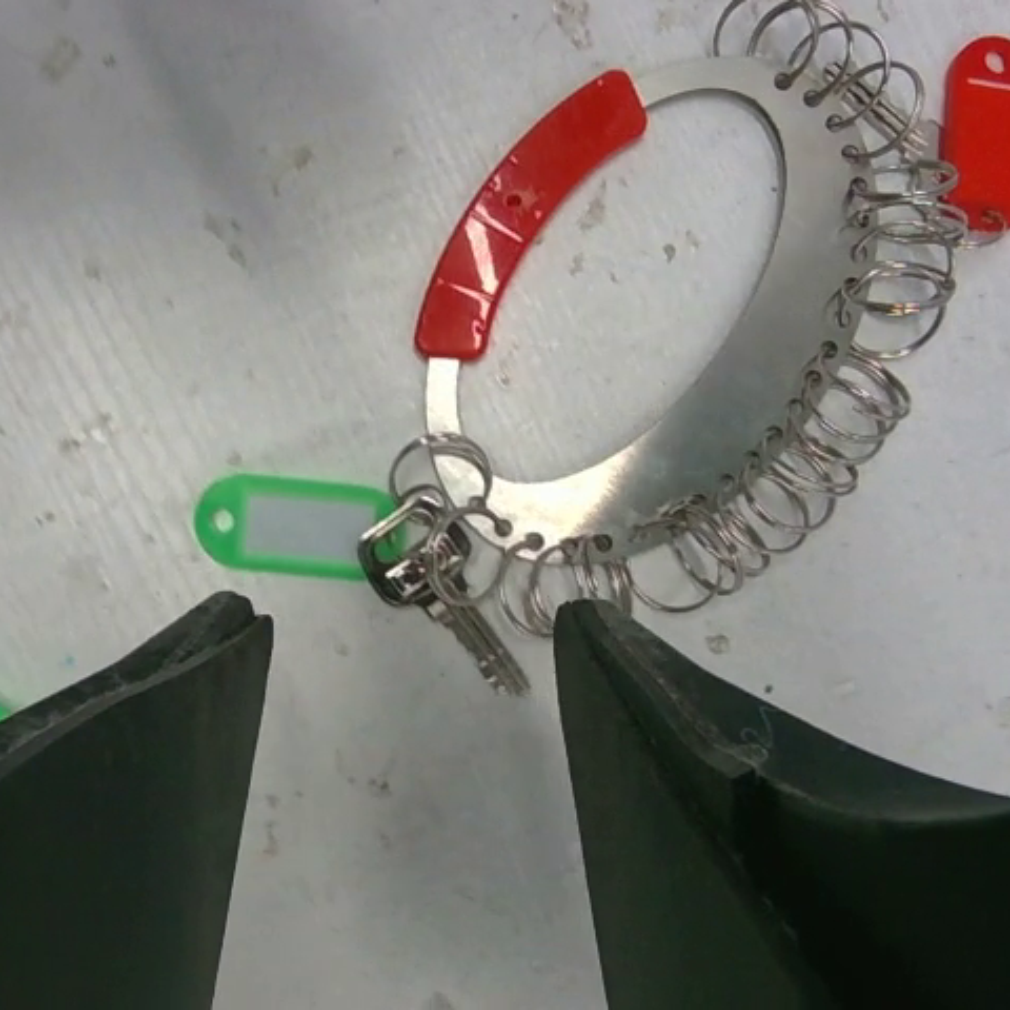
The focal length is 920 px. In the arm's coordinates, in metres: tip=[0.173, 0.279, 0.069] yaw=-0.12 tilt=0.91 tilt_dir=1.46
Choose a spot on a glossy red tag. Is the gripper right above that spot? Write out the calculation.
Glossy red tag: pixel (985, 146)
Spot straight below the gripper: (414, 592)
Gap right in the picture ≈ 0.137 m
Gap up in the picture ≈ 0.108 m
Picture right, in the arm's axes = (cos(yaw), sin(yaw)) = (cos(-0.12), sin(-0.12)) = (0.993, -0.120)
Picture up, in the arm's axes = (-sin(yaw), cos(yaw)) = (0.120, 0.993)
Move = gap right · picture right + gap up · picture up = 0.137 · (0.993, -0.120) + 0.108 · (0.120, 0.993) = (0.149, 0.091) m
Goal = tip + move = (0.173, 0.279) + (0.149, 0.091) = (0.322, 0.370) m
Distance to move = √(0.149² + 0.091²) = 0.175 m
Lined up (within 0.02 m)? 0.175 ≥ 0.02, so no
